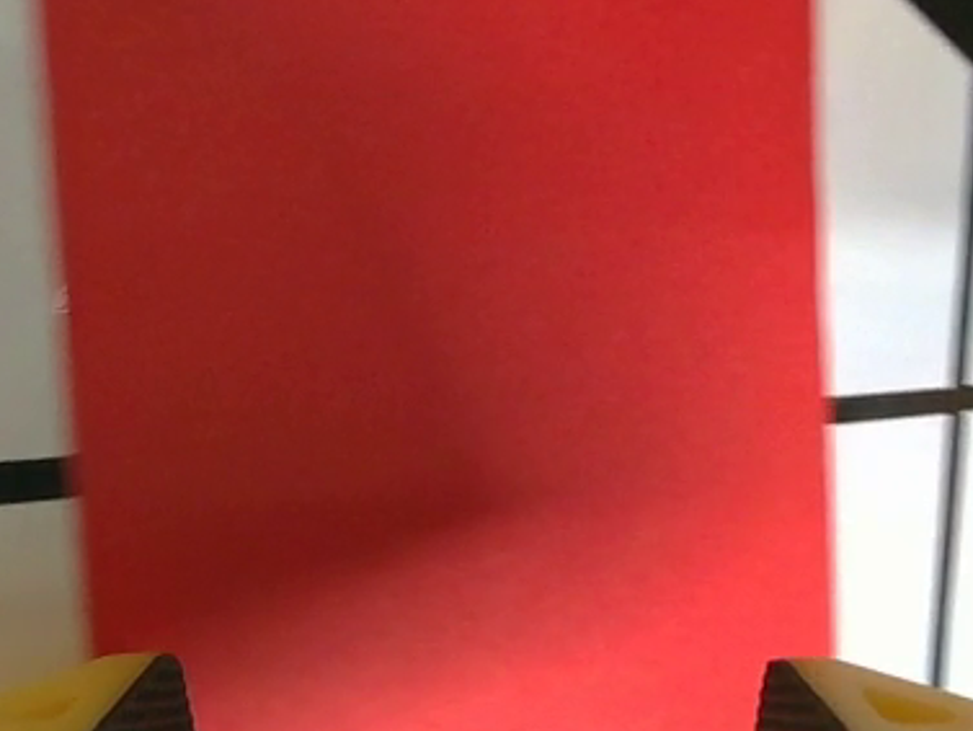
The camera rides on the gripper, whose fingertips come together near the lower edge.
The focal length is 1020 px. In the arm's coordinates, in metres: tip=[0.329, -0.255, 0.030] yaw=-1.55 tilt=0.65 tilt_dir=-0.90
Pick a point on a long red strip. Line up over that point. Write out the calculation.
Long red strip: pixel (414, 223)
Going straight down, the gripper lands at: (374, 630)
Offset right in the image ≈ 0.004 m
Offset up in the image ≈ 0.044 m
Image right, in the arm's axes = (cos(yaw), sin(yaw)) = (cos(-1.55), sin(-1.55)) = (0.021, -1.000)
Image up, in the arm's axes = (-sin(yaw), cos(yaw)) = (1.000, 0.021)
Move = offset right × image right + offset up × image up = 0.004 × (0.021, -1.000) + 0.044 × (1.000, 0.021) = (0.044, -0.003) m
Target = tip + move = (0.329, -0.255) + (0.044, -0.003) = (0.373, -0.258) m
Length of the move = √(0.044² + (-0.003)²) = 0.044 m
Lined up to begin with (within 0.02 m)? 0.044 ≥ 0.02, so no
